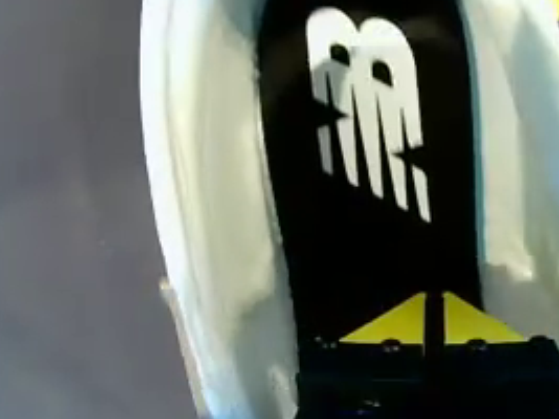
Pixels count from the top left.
How far off is the black insole at <367, 124> from whoever took this picture? Report lengths in millimetres.
Answer: approx. 113 mm
How far away from the viewer does the surface at <172, 26> sit? Report lengths in millimetres.
Answer: approx. 77 mm
If you measured straight from the black insole at <367, 124> to the surface at <172, 26> with a ruler, what would you get? Report lengths in millimetres.
Answer: approx. 59 mm
How far back from the lens is the surface at <465, 309>? Report lengths in millimetres.
Answer: approx. 101 mm
Range to the surface at <116, 179>? Report lengths in millimetres.
Answer: approx. 186 mm
Which object lies further away from the lens, the surface at <193, 99> or the surface at <398, 126>?
Answer: the surface at <398, 126>
Which of the surface at <467, 350> and the surface at <269, 32> is at the front, depth-wise?
Answer: the surface at <467, 350>
